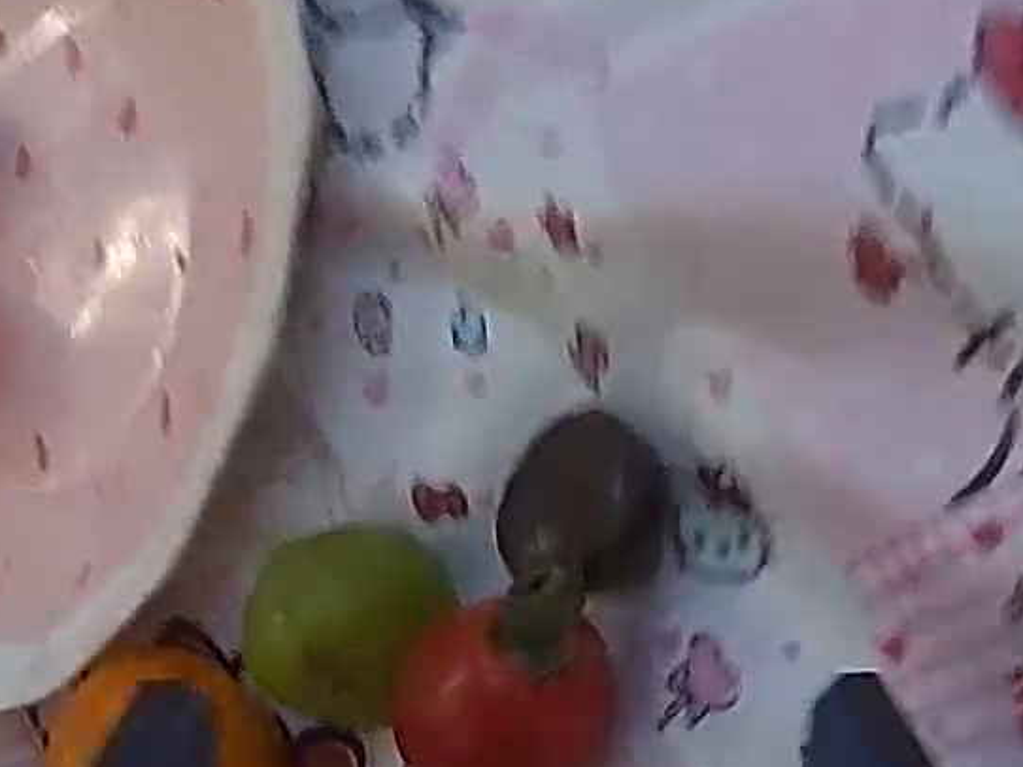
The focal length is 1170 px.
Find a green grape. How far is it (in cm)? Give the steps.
Pixel: (344, 624)
Edge pixels: (282, 708), (395, 527)
Span in the image = √((395 − 282)² + (708 − 527)²) = 213 px
Actual span ≈ 3.2 cm
Distance from the camera = focal length × actual span / span in the image = 1170 × 3.2 / 213 = 17.6 cm
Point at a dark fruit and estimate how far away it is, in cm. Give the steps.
Pixel: (584, 497)
Edge pixels: (579, 591), (594, 407)
Span in the image = √((594 − 579)² + (591 − 407)²) = 185 px
Actual span ≈ 2.5 cm
Distance from the camera = focal length × actual span / span in the image = 1170 × 2.5 / 185 = 15.8 cm
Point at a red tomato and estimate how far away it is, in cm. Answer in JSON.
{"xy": [504, 709], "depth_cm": 14.3}
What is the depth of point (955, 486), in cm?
13.0
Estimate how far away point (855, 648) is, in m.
0.138
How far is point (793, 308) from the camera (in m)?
0.143
